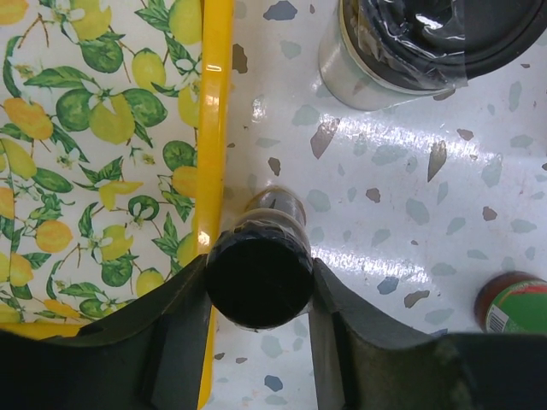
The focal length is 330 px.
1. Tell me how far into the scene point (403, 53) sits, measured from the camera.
Point (403, 53) appears at a camera distance of 10.1cm.
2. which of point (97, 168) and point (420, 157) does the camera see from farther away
Ranking point (97, 168) and point (420, 157) by depth, the farther comes out as point (420, 157).
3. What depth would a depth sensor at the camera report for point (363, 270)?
Point (363, 270) sits 23.1cm from the camera.
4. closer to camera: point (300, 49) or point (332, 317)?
Looking at point (300, 49) and point (332, 317), the camera sits closer to point (332, 317).
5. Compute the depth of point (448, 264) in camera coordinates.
Along the camera's viewing axis, point (448, 264) is 22.8cm out.
